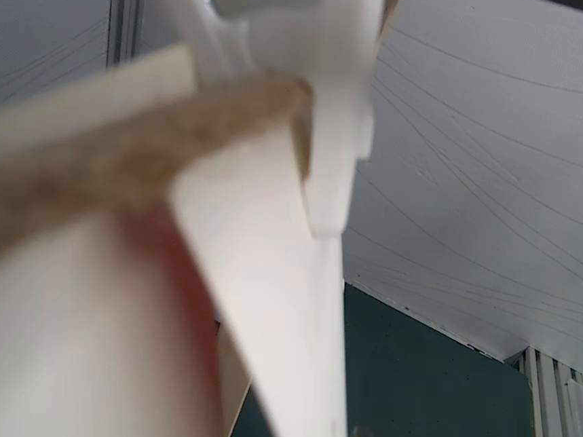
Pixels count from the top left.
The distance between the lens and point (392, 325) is 62.5 cm.
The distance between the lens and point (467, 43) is 50.0 cm.
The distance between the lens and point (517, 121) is 51.7 cm.
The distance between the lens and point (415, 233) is 64.6 cm.
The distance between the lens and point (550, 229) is 56.3 cm.
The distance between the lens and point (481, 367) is 61.1 cm.
